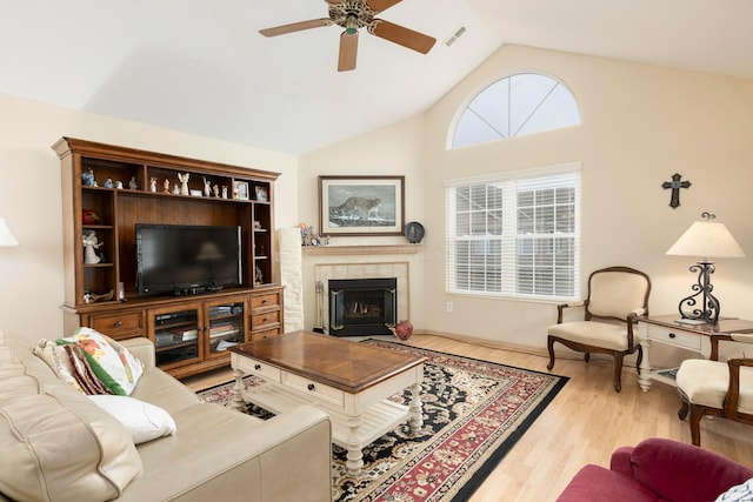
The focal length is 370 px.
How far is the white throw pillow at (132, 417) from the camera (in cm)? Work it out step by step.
Opposite edges: (88, 396), (175, 432)
Real size ≈ 37.9 cm
Size in pixels = √((175 - 88)² + (432 - 396)²) = 94 px
Depth = focal length × real size / size in pixels = 370 × 37.9 / 94 = 149.2 cm
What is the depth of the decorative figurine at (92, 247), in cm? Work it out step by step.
Opposite edges: (92, 230), (92, 264)
Real size ≈ 28.2 cm
Size in pixels = 264 - 230 = 34 px
Depth = focal length × real size / size in pixels = 370 × 28.2 / 34 = 306.9 cm
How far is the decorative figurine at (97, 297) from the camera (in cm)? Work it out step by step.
Opposite edges: (83, 297), (114, 295)
Real size ≈ 26.4 cm
Size in pixels = √((114 - 83)² + (297 - 295)²) = 31 px
Depth = focal length × real size / size in pixels = 370 × 26.4 / 31 = 315.1 cm
